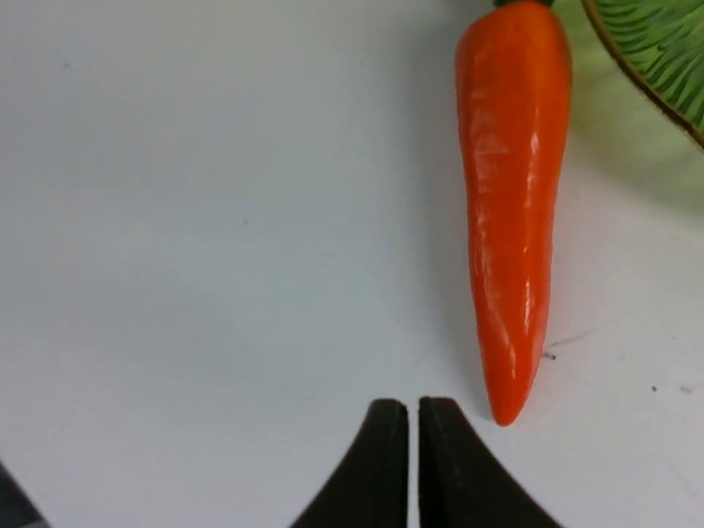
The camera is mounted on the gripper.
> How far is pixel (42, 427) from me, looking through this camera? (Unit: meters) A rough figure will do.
That's 0.31 m.
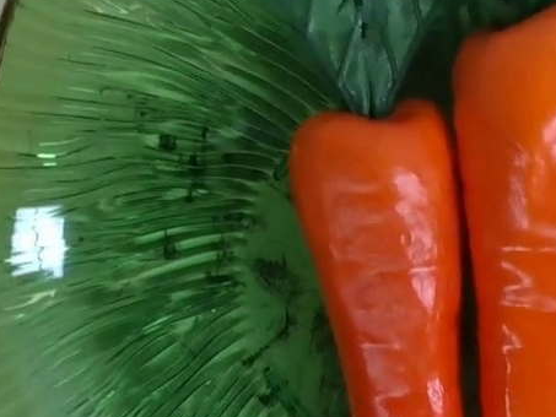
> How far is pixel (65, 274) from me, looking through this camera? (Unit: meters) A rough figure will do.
That's 0.29 m.
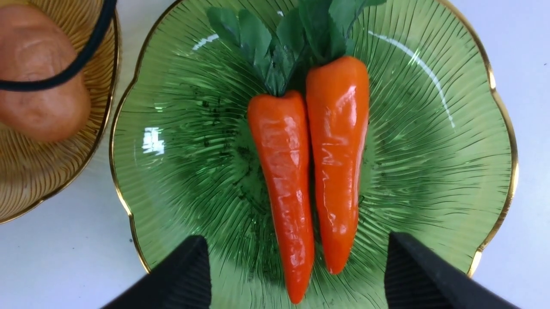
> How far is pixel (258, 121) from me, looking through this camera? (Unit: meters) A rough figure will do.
That's 0.24 m.
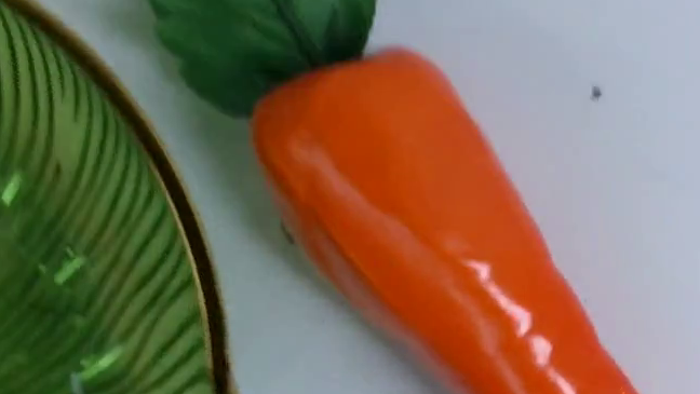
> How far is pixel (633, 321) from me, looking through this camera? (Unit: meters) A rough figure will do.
That's 0.21 m.
